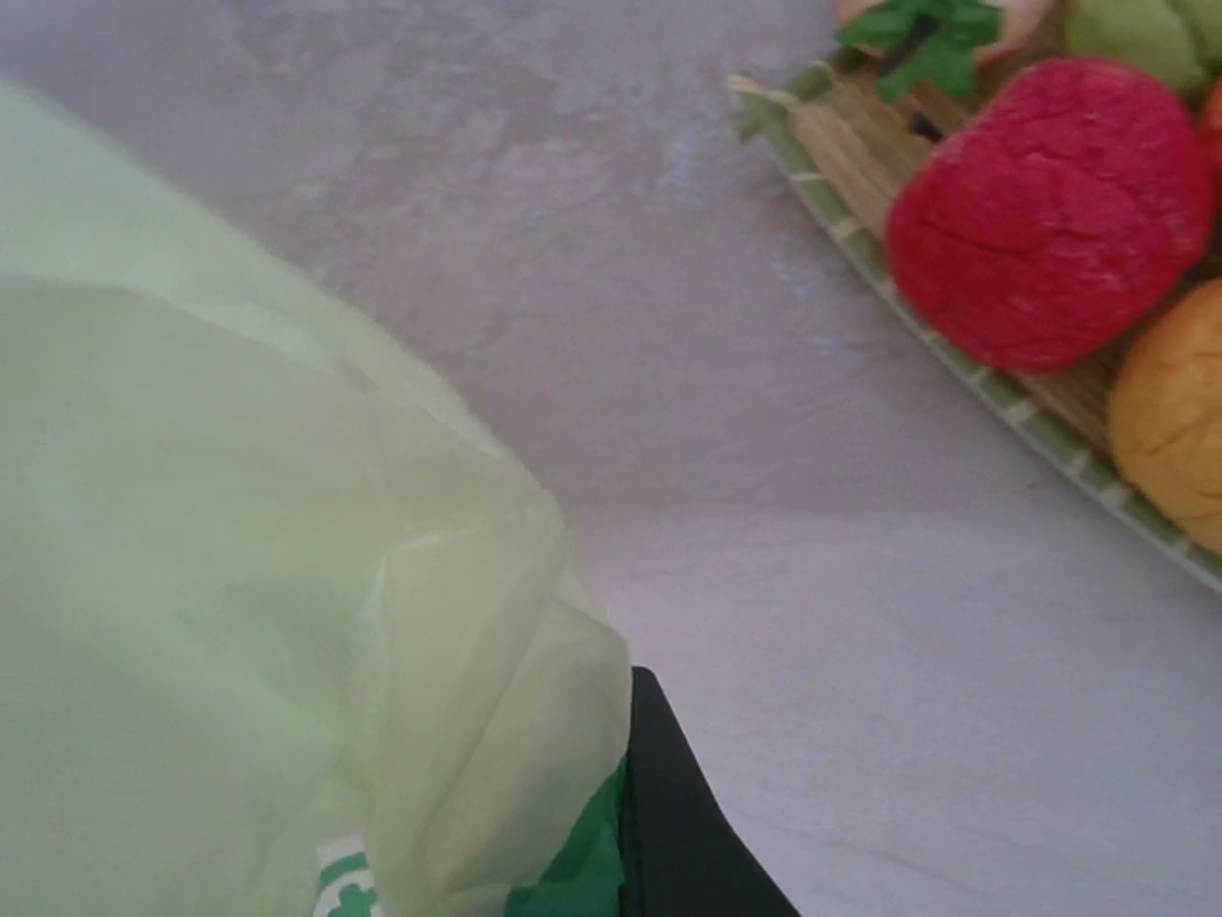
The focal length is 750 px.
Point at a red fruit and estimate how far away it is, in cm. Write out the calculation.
Position in the image: (1051, 224)
Endpoints: (974, 124), (1146, 313)
Span in the image = √((1146 - 974)² + (313 - 124)²) = 256 px
True span ≈ 5.5 cm
Distance from the camera = focal length × true span / span in the image = 750 × 5.5 / 256 = 16.1 cm
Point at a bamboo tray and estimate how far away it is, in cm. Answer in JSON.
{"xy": [846, 151], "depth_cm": 22.1}
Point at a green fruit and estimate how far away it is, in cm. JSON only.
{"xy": [1169, 39], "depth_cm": 17.7}
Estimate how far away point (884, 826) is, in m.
0.192
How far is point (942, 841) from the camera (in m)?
0.188
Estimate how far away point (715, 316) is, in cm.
23.6
